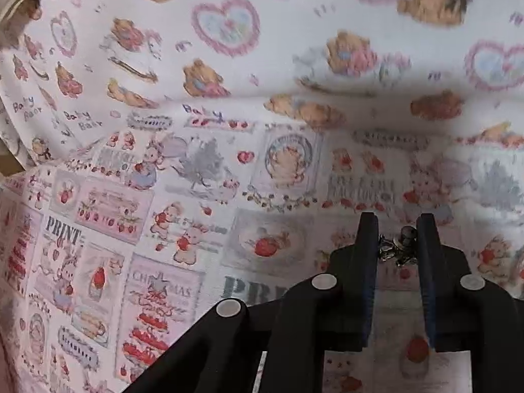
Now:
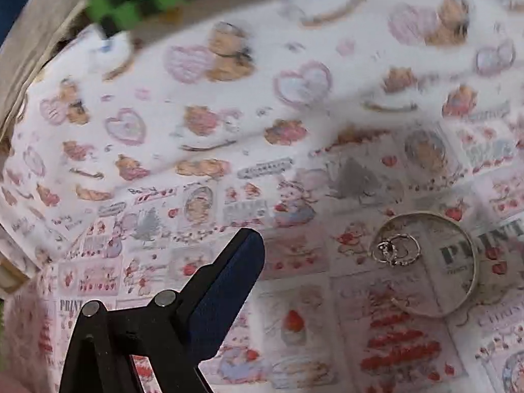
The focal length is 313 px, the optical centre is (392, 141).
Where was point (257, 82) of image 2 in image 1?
[454, 38]
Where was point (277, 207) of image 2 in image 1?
[406, 196]
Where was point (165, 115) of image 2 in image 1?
[301, 30]
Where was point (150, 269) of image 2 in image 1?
[199, 228]
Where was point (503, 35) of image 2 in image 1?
out of view
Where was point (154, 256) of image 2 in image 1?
[208, 210]
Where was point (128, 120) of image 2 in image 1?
[236, 17]
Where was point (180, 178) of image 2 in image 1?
[265, 114]
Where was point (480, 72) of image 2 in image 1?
out of view
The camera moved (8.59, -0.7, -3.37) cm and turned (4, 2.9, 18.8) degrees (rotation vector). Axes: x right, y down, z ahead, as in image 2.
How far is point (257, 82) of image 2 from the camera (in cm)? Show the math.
Match in image 1: (454, 38)
Lens distortion: too large to triangulate
Depth ~ 16.9 cm
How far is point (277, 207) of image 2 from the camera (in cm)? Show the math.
Match in image 1: (406, 196)
Lens distortion: too large to triangulate
Depth ~ 19.3 cm
